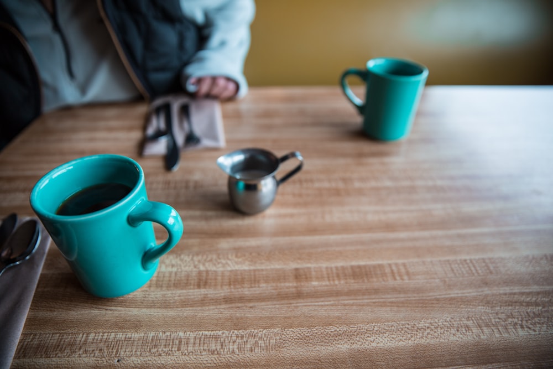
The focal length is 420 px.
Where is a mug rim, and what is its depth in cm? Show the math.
Location: (68, 167)
Opposite edges: (29, 201), (143, 171)
Span in pixels = √((143 - 29)² + (201 - 171)²) = 118 px
Actual span ≈ 8.8 cm
Distance from the camera = focal length × actual span / span in pixels = 420 × 8.8 / 118 = 31.3 cm
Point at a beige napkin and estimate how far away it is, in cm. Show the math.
Location: (181, 124)
Opposite edges: (145, 129), (222, 119)
Span in pixels = √((222 - 145)² + (129 - 119)²) = 78 px
Actual span ≈ 10.4 cm
Distance from the camera = focal length × actual span / span in pixels = 420 × 10.4 / 78 = 56.0 cm
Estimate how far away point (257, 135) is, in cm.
55.0
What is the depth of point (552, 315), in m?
0.337
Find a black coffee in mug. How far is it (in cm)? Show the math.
Location: (93, 198)
Opposite edges: (56, 211), (129, 187)
Span in pixels = √((129 - 56)² + (211 - 187)²) = 77 px
Actual span ≈ 6.4 cm
Distance from the camera = focal length × actual span / span in pixels = 420 × 6.4 / 77 = 34.9 cm
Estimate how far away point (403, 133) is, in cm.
54.7
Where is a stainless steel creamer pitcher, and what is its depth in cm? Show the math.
Location: (254, 177)
Opposite edges: (229, 190), (301, 155)
Span in pixels = √((301 - 229)² + (190 - 155)²) = 80 px
Actual span ≈ 8.0 cm
Distance from the camera = focal length × actual span / span in pixels = 420 × 8.0 / 80 = 42.0 cm
